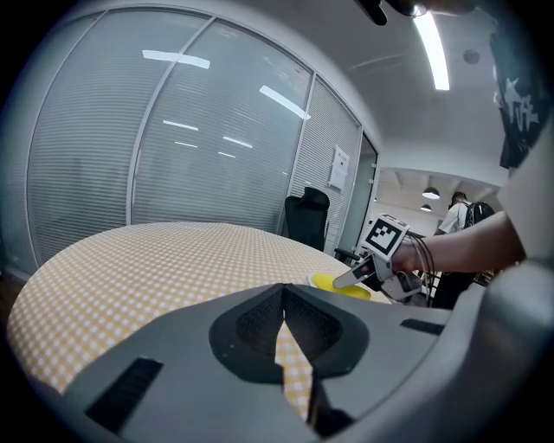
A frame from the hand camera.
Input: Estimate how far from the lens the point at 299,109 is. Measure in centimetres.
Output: about 91.7 cm
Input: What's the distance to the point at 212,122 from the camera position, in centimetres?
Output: about 62.9 cm
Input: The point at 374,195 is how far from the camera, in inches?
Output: about 85.2 in
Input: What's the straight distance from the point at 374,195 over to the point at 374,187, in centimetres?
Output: about 16.7 cm
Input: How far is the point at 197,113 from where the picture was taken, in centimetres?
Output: about 56.4 cm
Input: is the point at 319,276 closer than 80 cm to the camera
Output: yes
